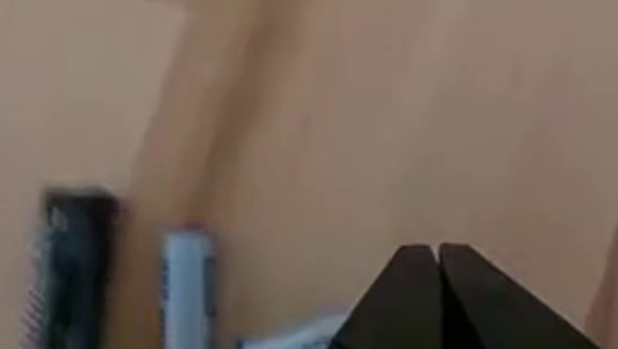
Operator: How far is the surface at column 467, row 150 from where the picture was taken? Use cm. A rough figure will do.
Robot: It's roughly 15 cm from the lens.
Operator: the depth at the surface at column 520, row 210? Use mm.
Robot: It's 145 mm away.
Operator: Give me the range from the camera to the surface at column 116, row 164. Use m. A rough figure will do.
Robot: The depth is 0.16 m.
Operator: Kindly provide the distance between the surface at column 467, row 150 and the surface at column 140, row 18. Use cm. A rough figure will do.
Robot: My estimate is 7 cm.
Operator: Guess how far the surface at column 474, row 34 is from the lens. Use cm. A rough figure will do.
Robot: Roughly 15 cm from the viewpoint.
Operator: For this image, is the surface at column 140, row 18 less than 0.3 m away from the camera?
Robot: yes
